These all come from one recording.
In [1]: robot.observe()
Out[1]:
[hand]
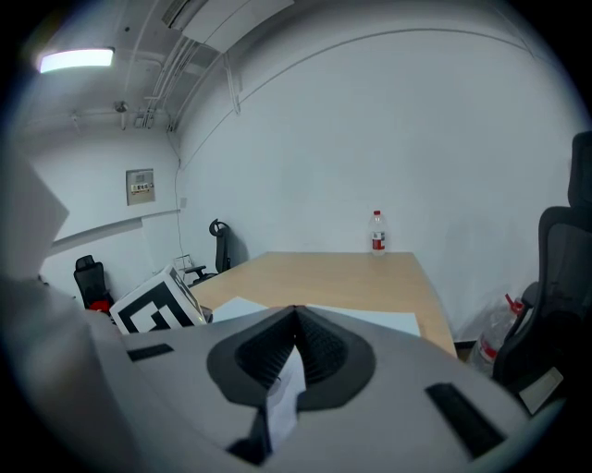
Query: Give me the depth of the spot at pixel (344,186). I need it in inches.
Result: From the lens, the spot at pixel (344,186) is about 27.9 in away.
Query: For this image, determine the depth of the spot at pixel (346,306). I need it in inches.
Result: From the viewpoint of this photo, the spot at pixel (346,306) is 14.5 in away.
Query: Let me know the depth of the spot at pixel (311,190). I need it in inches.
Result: The spot at pixel (311,190) has a depth from the camera of 31.9 in.
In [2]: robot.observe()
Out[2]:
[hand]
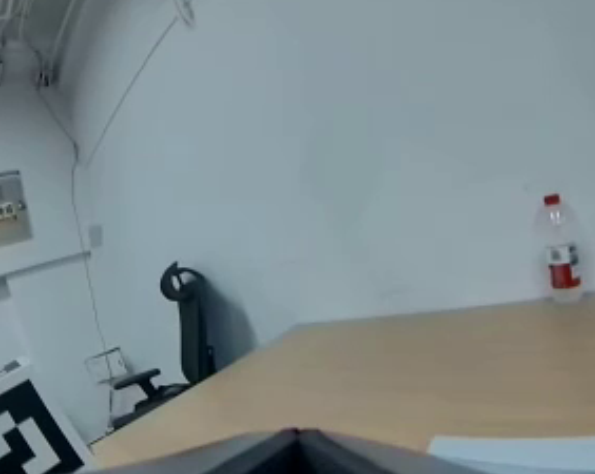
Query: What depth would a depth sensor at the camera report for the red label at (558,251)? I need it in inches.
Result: Measured from the camera, the red label at (558,251) is 21.1 in away.
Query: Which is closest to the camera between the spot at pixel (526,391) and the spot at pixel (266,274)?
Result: Comparing the spot at pixel (526,391) with the spot at pixel (266,274), the nearer to the camera is the spot at pixel (526,391).
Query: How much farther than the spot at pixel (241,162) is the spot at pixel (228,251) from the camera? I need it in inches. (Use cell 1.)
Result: The additional distance from the camera to the spot at pixel (228,251), beyond the spot at pixel (241,162), is 16.2 in.
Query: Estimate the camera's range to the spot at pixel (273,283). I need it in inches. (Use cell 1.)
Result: The depth of the spot at pixel (273,283) is 22.8 in.
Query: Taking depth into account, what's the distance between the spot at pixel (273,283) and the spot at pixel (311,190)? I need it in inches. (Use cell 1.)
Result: Taking depth into account, the spot at pixel (273,283) and the spot at pixel (311,190) are 22.1 in apart.
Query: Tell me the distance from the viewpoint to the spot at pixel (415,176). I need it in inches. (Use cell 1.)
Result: The camera sees the spot at pixel (415,176) at a depth of 20.3 in.
